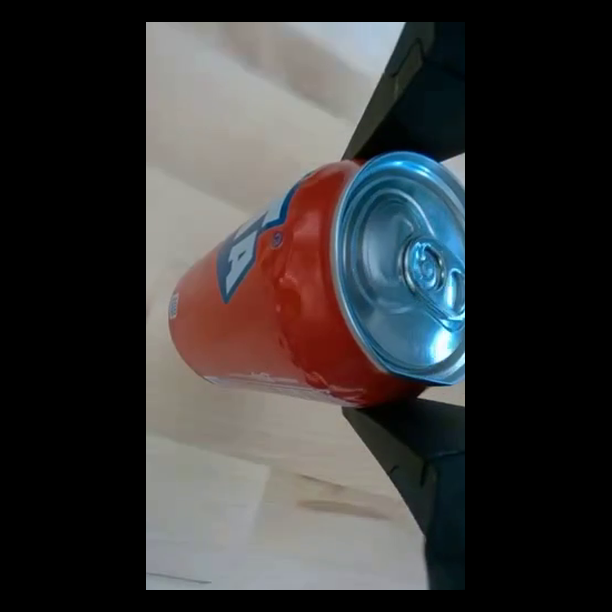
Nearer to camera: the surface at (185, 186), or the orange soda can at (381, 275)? Out of the surface at (185, 186) and the orange soda can at (381, 275), closest to the camera is the orange soda can at (381, 275).
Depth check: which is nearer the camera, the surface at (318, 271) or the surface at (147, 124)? Looking at the surface at (318, 271) and the surface at (147, 124), the camera sits closer to the surface at (318, 271).
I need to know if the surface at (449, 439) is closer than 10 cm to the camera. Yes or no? Yes
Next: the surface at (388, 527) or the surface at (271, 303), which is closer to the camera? Depth-wise, of the surface at (388, 527) and the surface at (271, 303), the nearer is the surface at (271, 303).
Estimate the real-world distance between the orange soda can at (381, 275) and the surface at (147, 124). Going straight from the orange soda can at (381, 275) to the surface at (147, 124) covers 20.7 cm.
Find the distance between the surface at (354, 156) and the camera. Relative to the camera, the surface at (354, 156) sits at a depth of 9.8 cm.
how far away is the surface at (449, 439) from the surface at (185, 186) Measured point to point, the surface at (185, 186) and the surface at (449, 439) are 20.6 cm apart.
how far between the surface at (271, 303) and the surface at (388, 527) The surface at (271, 303) and the surface at (388, 527) are 21.6 cm apart.
